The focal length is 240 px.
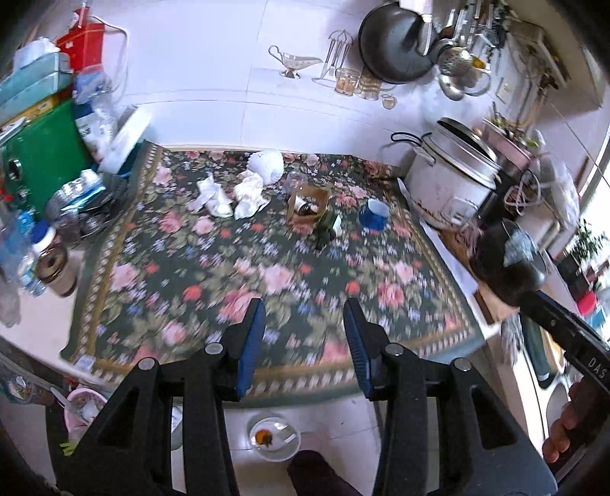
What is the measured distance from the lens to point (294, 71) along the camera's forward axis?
0.436 m

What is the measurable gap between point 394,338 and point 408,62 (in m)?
0.583

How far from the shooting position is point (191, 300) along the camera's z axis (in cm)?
30.1

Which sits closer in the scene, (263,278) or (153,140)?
(263,278)

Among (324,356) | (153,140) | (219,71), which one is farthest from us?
(153,140)

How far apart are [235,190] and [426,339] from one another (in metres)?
0.429

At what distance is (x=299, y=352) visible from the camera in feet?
0.954

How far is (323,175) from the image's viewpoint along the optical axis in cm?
62.5

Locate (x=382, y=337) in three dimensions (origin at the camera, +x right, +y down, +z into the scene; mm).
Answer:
(30, 35, 83)

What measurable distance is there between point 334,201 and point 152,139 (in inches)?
19.94

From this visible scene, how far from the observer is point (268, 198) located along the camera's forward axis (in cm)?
49.5

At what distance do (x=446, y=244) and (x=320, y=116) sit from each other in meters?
0.471

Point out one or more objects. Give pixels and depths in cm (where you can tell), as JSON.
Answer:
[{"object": "tipped dark bottle", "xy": [327, 228], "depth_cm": 42.2}, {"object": "floral cloth", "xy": [266, 274], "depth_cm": 36.4}, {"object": "green box", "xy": [42, 160]}, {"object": "small brown box", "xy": [306, 206], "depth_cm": 47.1}, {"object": "pink bin", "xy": [82, 408]}, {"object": "white rice cooker", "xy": [449, 183], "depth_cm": 48.5}]

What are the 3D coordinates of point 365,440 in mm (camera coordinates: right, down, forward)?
(270, 877, 765)

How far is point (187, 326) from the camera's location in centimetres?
27.4

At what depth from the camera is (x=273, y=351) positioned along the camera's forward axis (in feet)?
0.929

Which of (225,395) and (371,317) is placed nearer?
(225,395)

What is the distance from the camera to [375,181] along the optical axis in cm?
64.1
